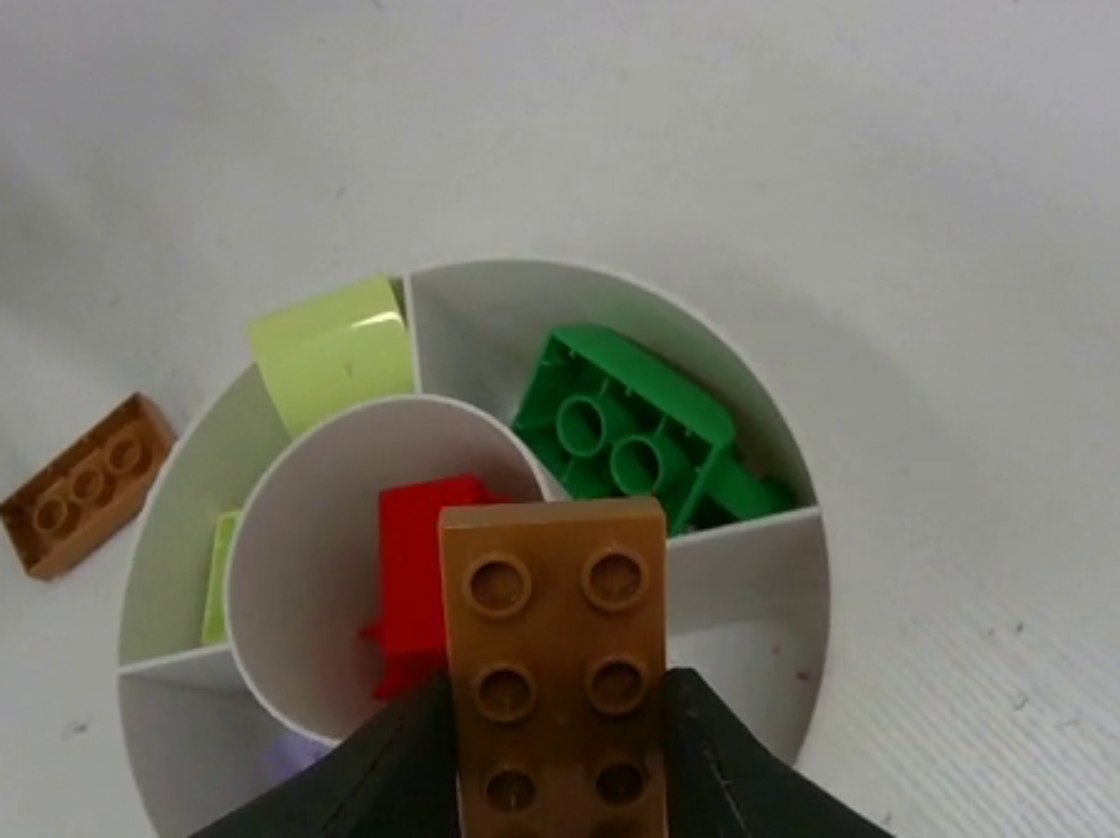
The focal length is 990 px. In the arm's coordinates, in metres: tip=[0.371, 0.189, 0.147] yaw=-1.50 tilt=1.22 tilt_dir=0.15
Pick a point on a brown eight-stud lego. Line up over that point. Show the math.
Brown eight-stud lego: at (555, 699)
Spot straight below the gripper: (561, 695)
Gap right in the image ≈ 0.000 m
Gap up in the image ≈ -0.001 m
Image right, in the arm's axes = (cos(yaw), sin(yaw)) = (cos(-1.50), sin(-1.50)) = (0.071, -0.997)
Image up, in the arm's axes = (-sin(yaw), cos(yaw)) = (0.997, 0.071)
Move = gap right × image right + gap up × image up = 0.000 × (0.071, -0.997) + (-0.001) × (0.997, 0.071) = (-0.001, 0.000) m
Target = tip + move = (0.371, 0.189) + (-0.001, 0.000) = (0.370, 0.189) m
Length of the move = √((-0.001)² + 0.000²) = 0.001 m
Already lined up (within 0.02 m)? 0.001 < 0.02, so yes
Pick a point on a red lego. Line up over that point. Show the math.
Red lego: at (415, 562)
Spot straight below the gripper: (561, 695)
Gap right in the image ≈ -0.030 m
Gap up in the image ≈ 0.029 m
Image right, in the arm's axes = (cos(yaw), sin(yaw)) = (cos(-1.50), sin(-1.50)) = (0.071, -0.997)
Image up, in the arm's axes = (-sin(yaw), cos(yaw)) = (0.997, 0.071)
Move = gap right × image right + gap up × image up = -0.030 × (0.071, -0.997) + 0.029 × (0.997, 0.071) = (0.027, 0.032) m
Target = tip + move = (0.371, 0.189) + (0.027, 0.032) = (0.398, 0.221) m
Length of the move = √(0.027² + 0.032²) = 0.042 m
Already lined up (within 0.02 m)? 0.042 ≥ 0.02, so no
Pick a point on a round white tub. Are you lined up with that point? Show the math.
Round white tub: at (540, 273)
Spot straight below the gripper: (561, 695)
Gap right in the image ≈ -0.011 m
Gap up in the image ≈ 0.096 m
Image right, in the arm's axes = (cos(yaw), sin(yaw)) = (cos(-1.50), sin(-1.50)) = (0.071, -0.997)
Image up, in the arm's axes = (-sin(yaw), cos(yaw)) = (0.997, 0.071)
Move = gap right × image right + gap up × image up = -0.011 × (0.071, -0.997) + 0.096 × (0.997, 0.071) = (0.095, 0.018) m
Target = tip + move = (0.371, 0.189) + (0.095, 0.018) = (0.466, 0.207) m
Length of the move = √(0.095² + 0.018²) = 0.097 m
Lined up (within 0.02 m)? 0.097 ≥ 0.02, so no
